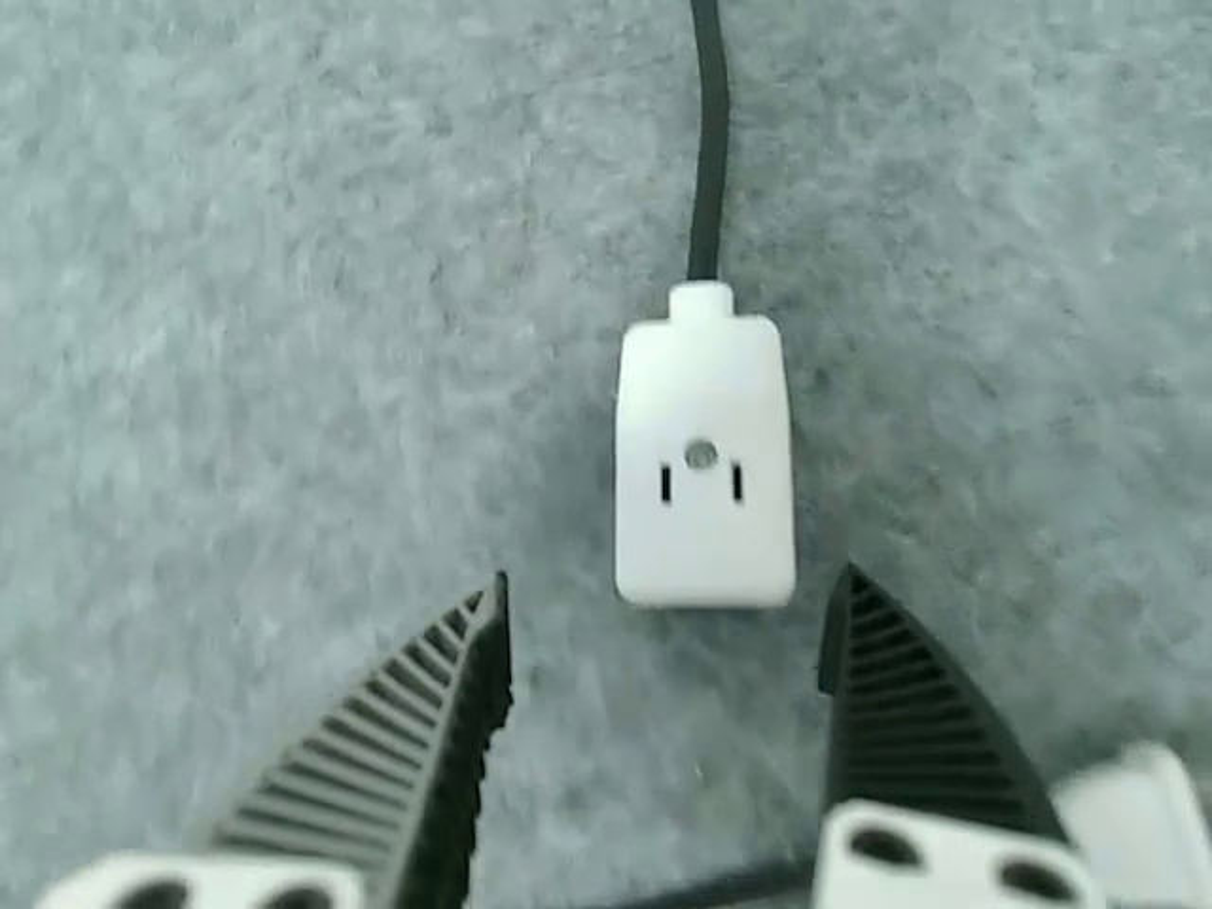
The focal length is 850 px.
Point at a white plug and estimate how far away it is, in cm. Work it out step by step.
Position in the image: (705, 502)
Edge pixels: (705, 281), (705, 605)
Apparent size = 605 - 281 = 324 px
Physical size ~ 5.6 cm
Distance from the camera = focal length * physical size / apparent size = 850 * 5.6 / 324 = 14.7 cm
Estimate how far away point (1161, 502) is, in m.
0.147
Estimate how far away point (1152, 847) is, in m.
0.126
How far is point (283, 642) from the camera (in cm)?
17.2
